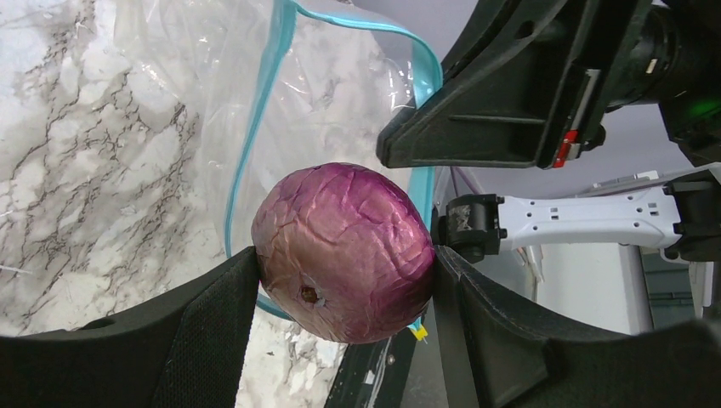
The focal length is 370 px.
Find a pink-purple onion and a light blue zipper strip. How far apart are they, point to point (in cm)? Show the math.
Pink-purple onion: pixel (341, 237), depth ~ 11.8 cm
Light blue zipper strip: pixel (431, 82), depth ~ 16.6 cm
Difference in the image plane ~ 7.6 cm
Depth difference = 16.6 - 11.8 = 4.8 cm
Distance = sqrt(difference in the image plane**2 + depth difference**2) = sqrt(7.6**2 + 4.8**2) = 9.0 cm
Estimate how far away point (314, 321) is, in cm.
13.2
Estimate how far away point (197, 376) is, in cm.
8.5
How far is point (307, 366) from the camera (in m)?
0.389
